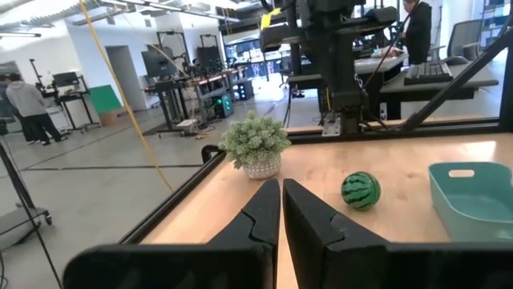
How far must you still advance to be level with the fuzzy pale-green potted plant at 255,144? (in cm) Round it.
Approximately 41 cm.
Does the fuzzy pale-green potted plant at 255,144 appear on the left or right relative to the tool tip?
Left.
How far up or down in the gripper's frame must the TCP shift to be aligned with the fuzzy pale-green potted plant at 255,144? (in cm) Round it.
12 cm down.
